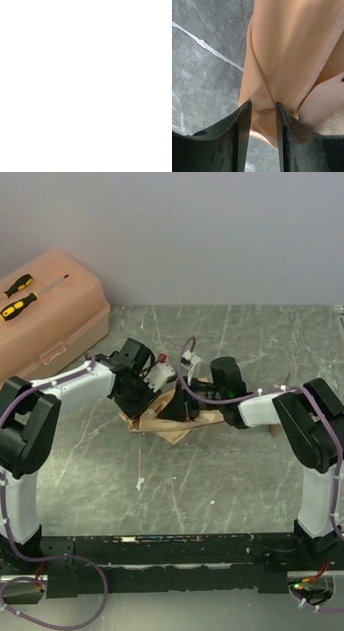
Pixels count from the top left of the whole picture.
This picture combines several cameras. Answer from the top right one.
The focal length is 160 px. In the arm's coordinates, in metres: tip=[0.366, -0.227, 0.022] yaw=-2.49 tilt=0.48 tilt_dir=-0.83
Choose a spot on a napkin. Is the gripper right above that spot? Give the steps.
Napkin: pixel (290, 47)
Where the gripper would land: (263, 105)
Gap right in the picture: about 0.023 m
Gap up in the picture: about 0.055 m
Picture right, in the arm's axes = (cos(yaw), sin(yaw)) = (cos(-2.49), sin(-2.49)) = (-0.795, -0.606)
Picture up, in the arm's axes = (-sin(yaw), cos(yaw)) = (0.606, -0.795)
Move = gap right * picture right + gap up * picture up = 0.023 * (-0.795, -0.606) + 0.055 * (0.606, -0.795) = (0.015, -0.058) m
New position = tip + move = (0.366, -0.227) + (0.015, -0.058) = (0.381, -0.285) m
Distance to move = sqrt(0.015^2 + (-0.058)^2) = 0.060 m
Lined up (within 0.02 m)? 0.060 >= 0.02, so no
